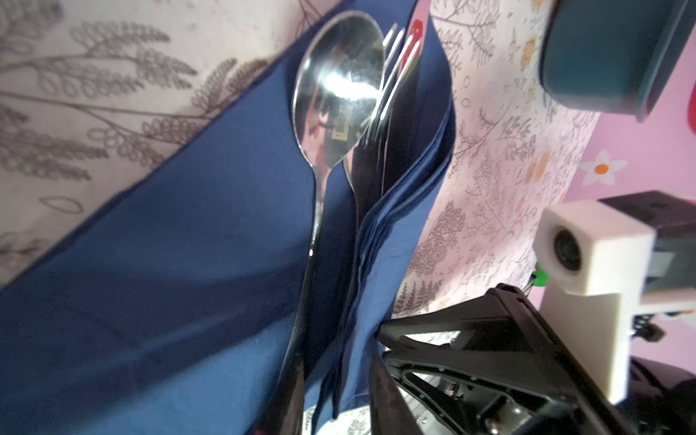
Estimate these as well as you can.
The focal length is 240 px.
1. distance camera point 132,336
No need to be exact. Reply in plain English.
It's roughly 76 millimetres from the lens.
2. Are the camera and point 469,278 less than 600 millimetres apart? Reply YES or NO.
YES
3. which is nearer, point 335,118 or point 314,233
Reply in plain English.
Going with point 335,118.
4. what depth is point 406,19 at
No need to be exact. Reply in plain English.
About 97 millimetres.
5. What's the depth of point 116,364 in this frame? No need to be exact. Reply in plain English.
It's roughly 76 millimetres from the lens.
